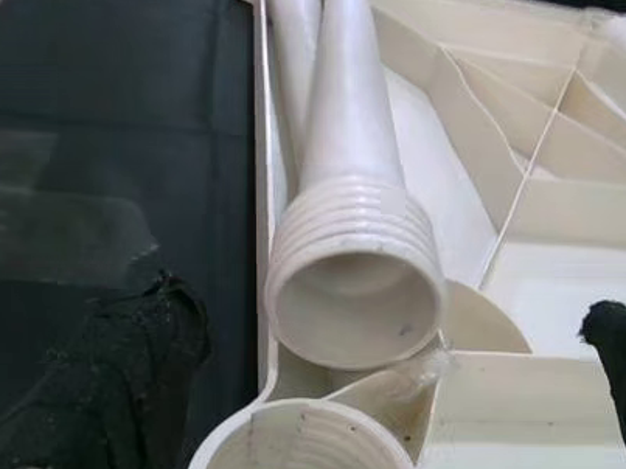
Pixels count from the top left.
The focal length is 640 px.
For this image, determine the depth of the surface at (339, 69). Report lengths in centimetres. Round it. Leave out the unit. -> 28
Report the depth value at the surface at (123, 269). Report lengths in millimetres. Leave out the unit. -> 235
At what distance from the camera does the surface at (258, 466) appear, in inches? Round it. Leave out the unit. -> 6
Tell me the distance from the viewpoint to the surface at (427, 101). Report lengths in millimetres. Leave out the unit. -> 416
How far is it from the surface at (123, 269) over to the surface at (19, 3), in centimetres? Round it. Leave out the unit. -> 27
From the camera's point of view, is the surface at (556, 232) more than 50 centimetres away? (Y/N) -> N
